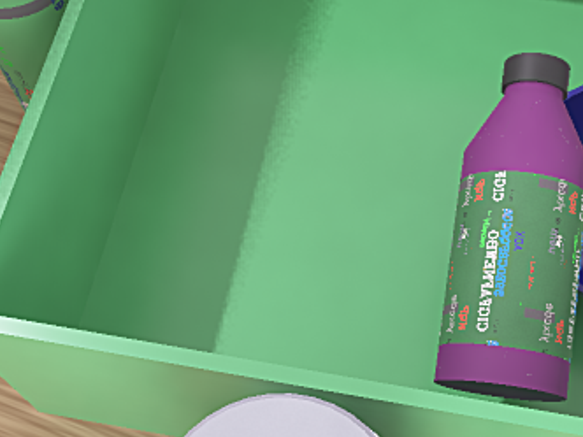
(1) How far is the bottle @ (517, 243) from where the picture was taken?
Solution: 40.9 centimetres, roughly.
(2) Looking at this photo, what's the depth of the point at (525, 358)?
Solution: That's 39.7 centimetres.
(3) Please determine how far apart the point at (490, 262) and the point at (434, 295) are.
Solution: Estimated: 9.5 centimetres.
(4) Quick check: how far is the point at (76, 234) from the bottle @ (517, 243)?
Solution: About 20.7 centimetres.
